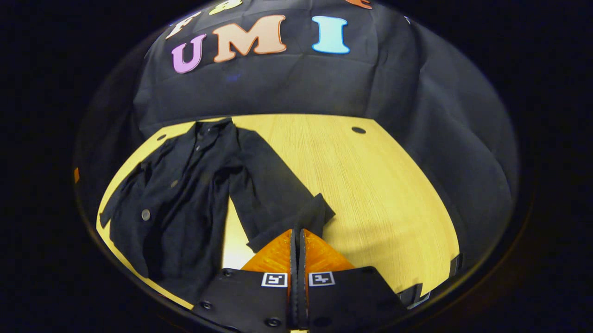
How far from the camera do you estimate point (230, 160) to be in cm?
30.0

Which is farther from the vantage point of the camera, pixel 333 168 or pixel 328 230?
pixel 333 168

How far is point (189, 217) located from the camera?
0.660 feet

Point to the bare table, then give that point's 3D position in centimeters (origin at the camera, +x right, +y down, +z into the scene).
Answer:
[384,185], at (19.1, 1.0, 28.0)

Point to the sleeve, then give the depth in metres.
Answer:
[278, 194], 0.256 metres

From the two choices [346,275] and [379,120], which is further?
[379,120]

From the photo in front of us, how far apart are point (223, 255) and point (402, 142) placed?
94.2cm

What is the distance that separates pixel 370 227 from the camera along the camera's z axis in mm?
212

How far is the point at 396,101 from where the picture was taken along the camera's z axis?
51.0 cm

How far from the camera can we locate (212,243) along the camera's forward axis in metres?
0.180

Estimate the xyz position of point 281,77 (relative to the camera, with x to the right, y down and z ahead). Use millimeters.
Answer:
(-53, -514, 520)

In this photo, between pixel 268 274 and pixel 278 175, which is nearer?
pixel 268 274

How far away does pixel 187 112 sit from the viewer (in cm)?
63.7

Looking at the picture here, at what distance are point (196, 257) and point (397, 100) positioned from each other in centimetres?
91.3

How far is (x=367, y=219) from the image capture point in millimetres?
223

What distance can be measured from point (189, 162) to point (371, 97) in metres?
0.741

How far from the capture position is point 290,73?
1.657 ft

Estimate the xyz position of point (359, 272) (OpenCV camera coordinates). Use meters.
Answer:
(0.037, 0.058, 0.064)

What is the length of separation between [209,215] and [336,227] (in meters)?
0.200
